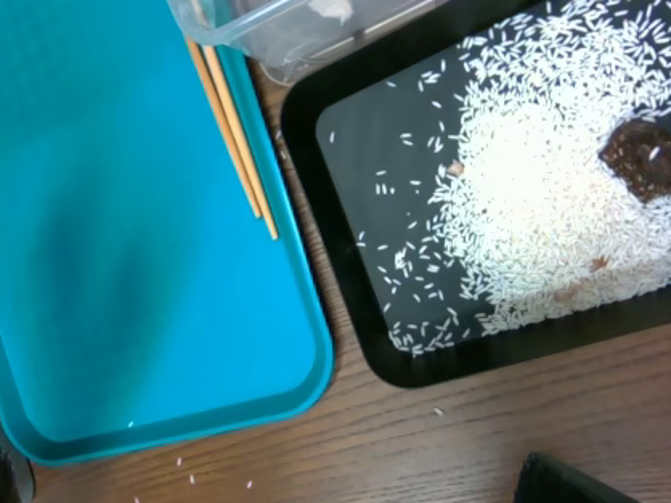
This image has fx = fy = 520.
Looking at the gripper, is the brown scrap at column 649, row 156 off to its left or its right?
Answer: Measured against the claw, the brown scrap at column 649, row 156 lies right.
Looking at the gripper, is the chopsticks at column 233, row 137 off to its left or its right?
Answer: Measured against the claw, the chopsticks at column 233, row 137 lie left.
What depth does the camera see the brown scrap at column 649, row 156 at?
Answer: The distance from the camera to the brown scrap at column 649, row 156 is 254 millimeters.
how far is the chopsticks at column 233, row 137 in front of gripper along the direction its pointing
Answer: The forward distance from the fingertips along the tool axis to the chopsticks at column 233, row 137 is 280 millimeters.
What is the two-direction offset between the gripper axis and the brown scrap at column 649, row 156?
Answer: In the gripper frame, pointing the fingers straight at the brown scrap at column 649, row 156 calls for a shift of 189 millimeters right and 24 millimeters up.
